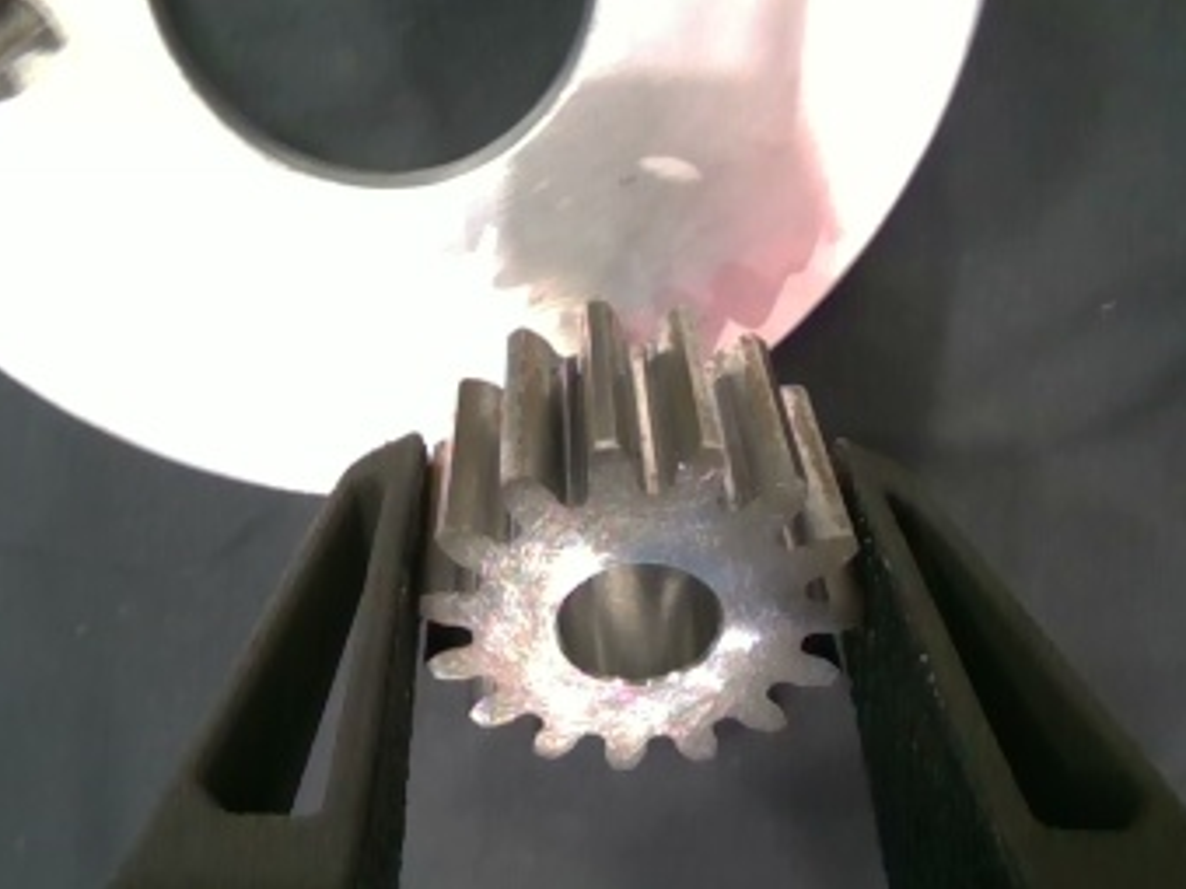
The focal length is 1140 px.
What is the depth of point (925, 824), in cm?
9.1
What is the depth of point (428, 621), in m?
0.11
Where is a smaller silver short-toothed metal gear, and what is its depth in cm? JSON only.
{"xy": [655, 624], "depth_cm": 11.6}
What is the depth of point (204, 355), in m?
0.15
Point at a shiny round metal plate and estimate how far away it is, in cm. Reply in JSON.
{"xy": [253, 302], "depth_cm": 14.3}
